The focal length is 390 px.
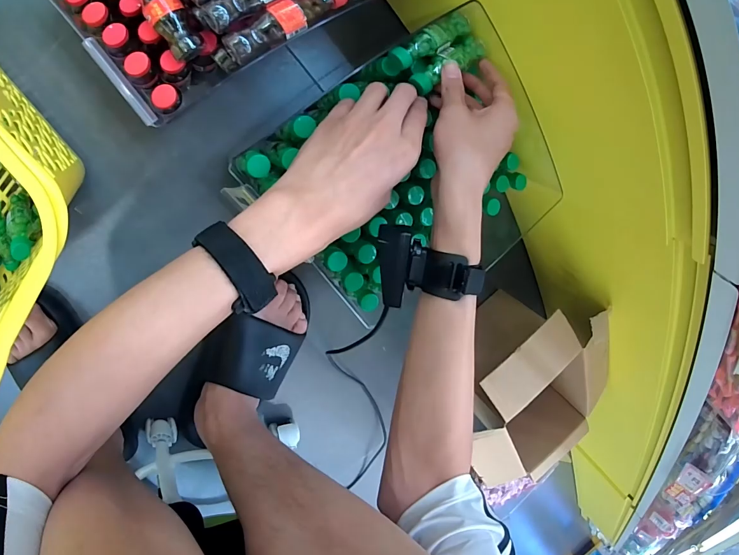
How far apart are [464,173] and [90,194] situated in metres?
0.389

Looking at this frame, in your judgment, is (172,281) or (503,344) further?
(503,344)

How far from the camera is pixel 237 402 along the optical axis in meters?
0.394

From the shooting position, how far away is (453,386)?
31.2cm

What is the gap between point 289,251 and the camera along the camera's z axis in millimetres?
253

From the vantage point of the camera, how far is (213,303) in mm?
225

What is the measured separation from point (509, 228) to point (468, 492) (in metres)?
0.311

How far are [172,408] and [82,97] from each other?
0.430 meters

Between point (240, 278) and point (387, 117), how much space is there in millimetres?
162

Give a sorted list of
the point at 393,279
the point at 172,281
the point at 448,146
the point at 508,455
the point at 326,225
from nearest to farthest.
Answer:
the point at 172,281, the point at 326,225, the point at 448,146, the point at 393,279, the point at 508,455

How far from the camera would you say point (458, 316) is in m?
0.311

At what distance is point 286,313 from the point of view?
46.3 centimetres

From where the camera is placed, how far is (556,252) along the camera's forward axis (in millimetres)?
543

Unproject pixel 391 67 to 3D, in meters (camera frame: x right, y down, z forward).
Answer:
(0.027, -0.197, 0.331)

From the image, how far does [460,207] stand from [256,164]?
0.570 feet

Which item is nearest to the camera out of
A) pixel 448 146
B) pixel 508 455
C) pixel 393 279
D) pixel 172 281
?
pixel 172 281

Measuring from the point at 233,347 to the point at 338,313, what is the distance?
0.160m

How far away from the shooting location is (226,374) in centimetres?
42.8

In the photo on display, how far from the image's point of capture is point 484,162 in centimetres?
29.9

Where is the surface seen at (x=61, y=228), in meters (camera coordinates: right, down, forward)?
(-0.154, -0.030, 0.153)

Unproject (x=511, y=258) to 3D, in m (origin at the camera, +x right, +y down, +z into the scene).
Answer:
(0.253, -0.038, 0.662)

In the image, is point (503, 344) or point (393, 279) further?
point (503, 344)

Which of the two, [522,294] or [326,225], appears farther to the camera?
[522,294]
